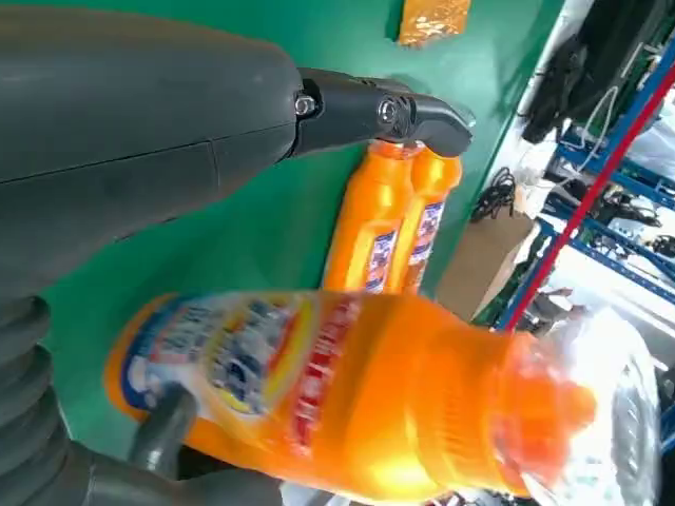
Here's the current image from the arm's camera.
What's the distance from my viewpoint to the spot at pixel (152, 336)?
31.9 cm
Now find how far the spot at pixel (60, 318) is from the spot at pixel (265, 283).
20.3 cm
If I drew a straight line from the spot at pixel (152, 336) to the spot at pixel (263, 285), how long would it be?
15.9 cm
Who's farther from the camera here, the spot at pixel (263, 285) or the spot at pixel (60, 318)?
The spot at pixel (263, 285)
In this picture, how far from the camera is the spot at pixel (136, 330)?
33.3 cm
